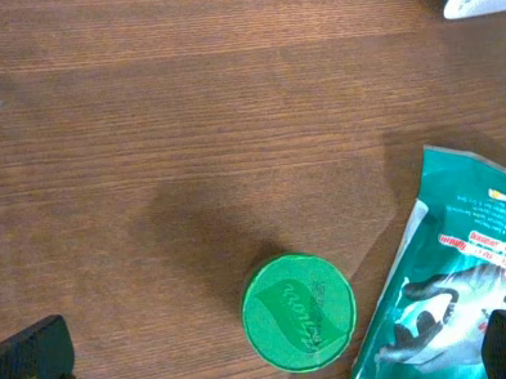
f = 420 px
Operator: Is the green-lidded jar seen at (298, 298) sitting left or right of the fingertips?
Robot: right
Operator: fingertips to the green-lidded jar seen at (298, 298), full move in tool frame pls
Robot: 1.1 cm to the right, 9.2 cm down and 12.0 cm forward
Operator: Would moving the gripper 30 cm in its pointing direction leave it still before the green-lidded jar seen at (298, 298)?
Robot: no
